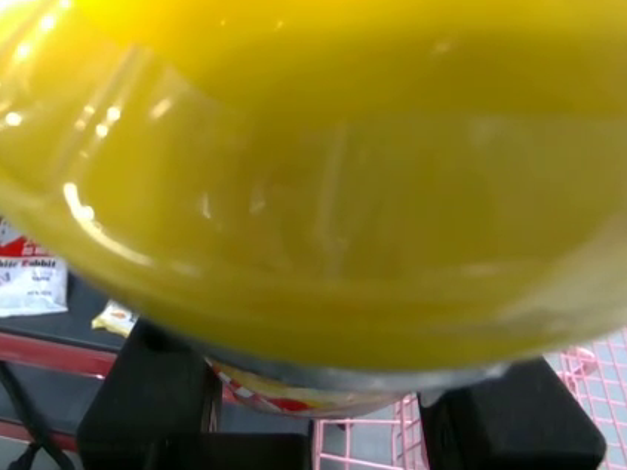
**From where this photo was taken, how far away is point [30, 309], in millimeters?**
596

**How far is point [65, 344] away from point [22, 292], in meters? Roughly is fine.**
0.09

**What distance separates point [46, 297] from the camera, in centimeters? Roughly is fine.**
60

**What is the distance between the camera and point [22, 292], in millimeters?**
596

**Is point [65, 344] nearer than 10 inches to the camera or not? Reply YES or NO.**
NO

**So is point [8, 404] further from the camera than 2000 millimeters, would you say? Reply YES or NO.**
NO

